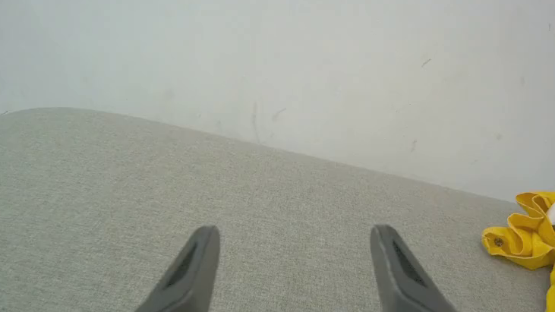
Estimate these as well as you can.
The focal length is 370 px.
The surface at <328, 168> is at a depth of 16.6 inches.
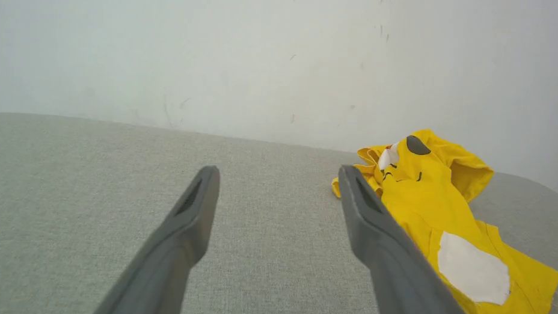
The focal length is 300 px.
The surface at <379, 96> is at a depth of 24.1 inches.
